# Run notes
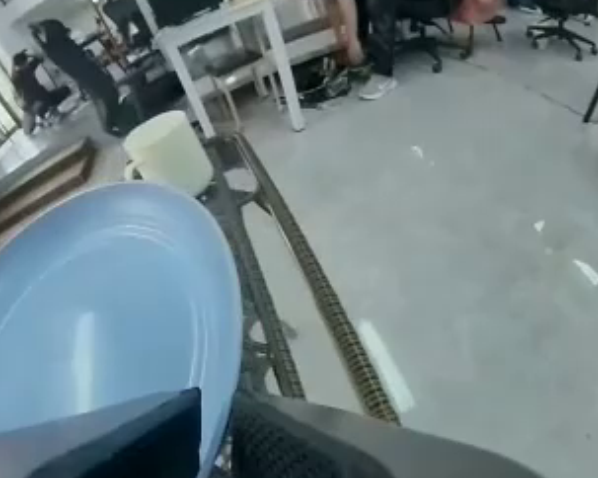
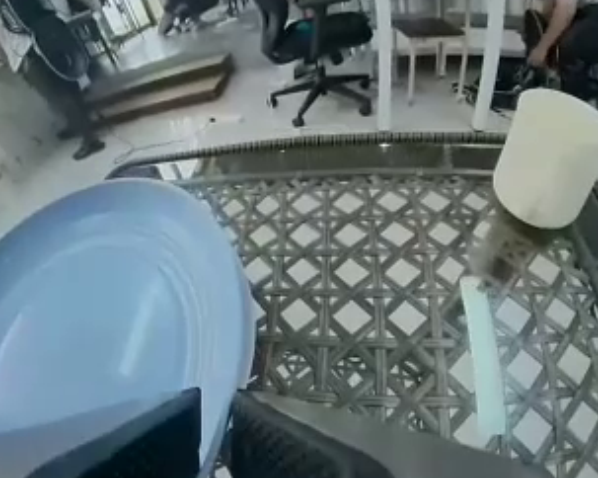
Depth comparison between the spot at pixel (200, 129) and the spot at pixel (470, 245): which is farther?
The spot at pixel (200, 129)

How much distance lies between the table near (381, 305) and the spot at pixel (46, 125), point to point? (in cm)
332.3 centimeters

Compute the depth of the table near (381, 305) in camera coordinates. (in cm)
23.1 centimeters

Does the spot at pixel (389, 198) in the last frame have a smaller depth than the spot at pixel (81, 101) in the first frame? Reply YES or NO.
YES

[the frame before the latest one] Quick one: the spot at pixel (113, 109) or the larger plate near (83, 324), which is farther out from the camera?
The spot at pixel (113, 109)

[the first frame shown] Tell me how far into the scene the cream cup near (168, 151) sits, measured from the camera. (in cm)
30.4 centimeters

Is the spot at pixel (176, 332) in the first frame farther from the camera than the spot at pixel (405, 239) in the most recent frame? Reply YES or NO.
NO

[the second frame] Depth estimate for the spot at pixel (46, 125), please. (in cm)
213.3 centimeters

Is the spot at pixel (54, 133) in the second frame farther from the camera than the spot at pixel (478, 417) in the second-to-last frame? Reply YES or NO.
YES

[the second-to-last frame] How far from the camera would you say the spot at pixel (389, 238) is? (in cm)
112.8 centimeters

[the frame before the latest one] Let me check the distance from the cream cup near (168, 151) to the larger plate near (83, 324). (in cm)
22.4 centimeters

